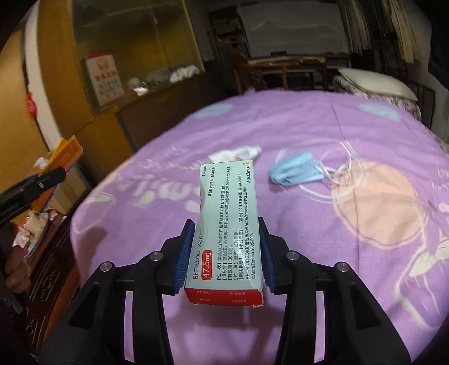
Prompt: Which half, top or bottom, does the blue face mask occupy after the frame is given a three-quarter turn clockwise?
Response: top

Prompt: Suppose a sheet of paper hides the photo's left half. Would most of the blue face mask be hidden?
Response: no

